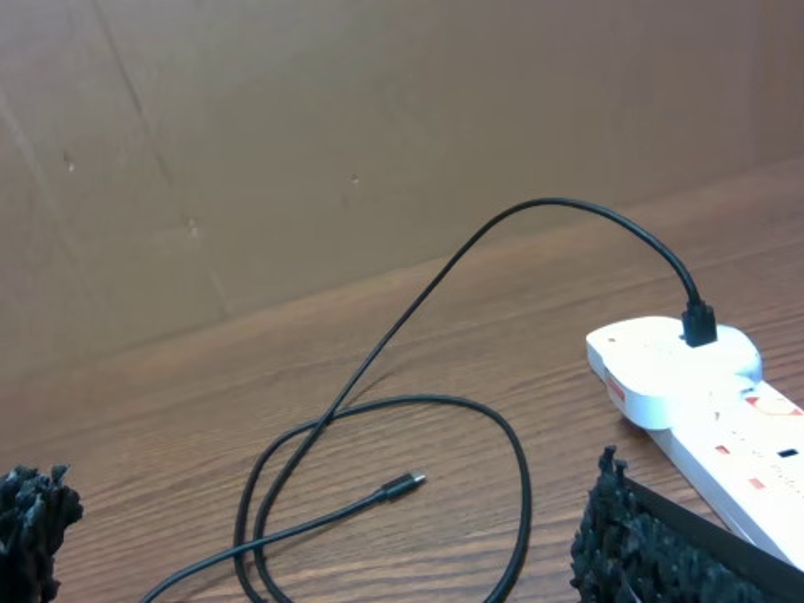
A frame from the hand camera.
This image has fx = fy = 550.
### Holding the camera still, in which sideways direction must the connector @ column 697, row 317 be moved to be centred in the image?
Left.

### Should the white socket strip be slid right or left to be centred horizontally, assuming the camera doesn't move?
Left.

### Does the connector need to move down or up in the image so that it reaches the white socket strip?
Down.

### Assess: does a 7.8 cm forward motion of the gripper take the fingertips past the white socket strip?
No.

